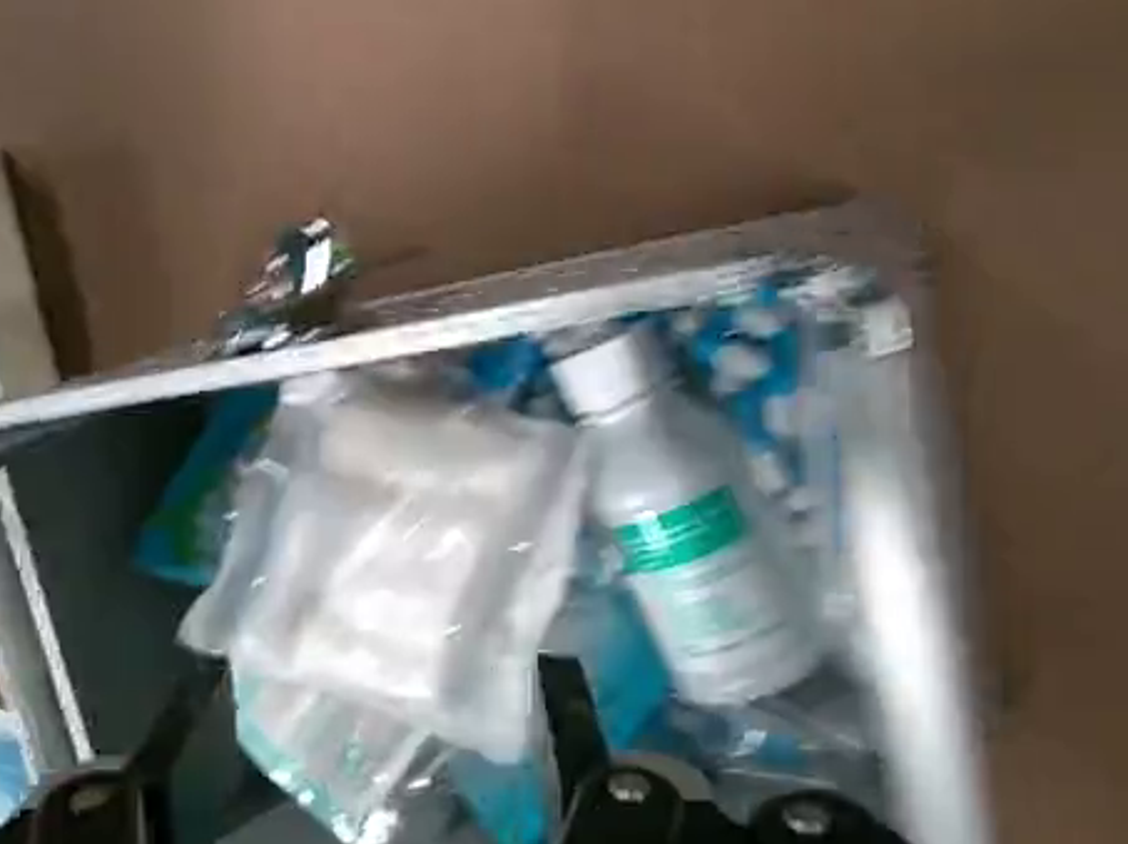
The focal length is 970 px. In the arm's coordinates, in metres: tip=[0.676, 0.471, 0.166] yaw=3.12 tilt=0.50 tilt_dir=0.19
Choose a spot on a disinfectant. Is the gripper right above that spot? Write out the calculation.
Disinfectant: at (690, 551)
Going straight down, the gripper lands at: (608, 483)
Gap right in the picture ≈ 0.022 m
Gap up in the picture ≈ -0.014 m
Picture right, in the arm's axes = (cos(yaw), sin(yaw)) = (cos(3.12), sin(3.12)) = (-1.000, 0.022)
Picture up, in the arm's axes = (-sin(yaw), cos(yaw)) = (-0.022, -1.000)
Move = gap right × picture right + gap up × picture up = 0.022 × (-1.000, 0.022) + (-0.014) × (-0.022, -1.000) = (-0.022, 0.014) m
Target = tip + move = (0.676, 0.471) + (-0.022, 0.014) = (0.654, 0.485) m
Distance to move = √((-0.022)² + 0.014²) = 0.026 m
Lined up (within 0.02 m)? 0.026 ≥ 0.02, so no
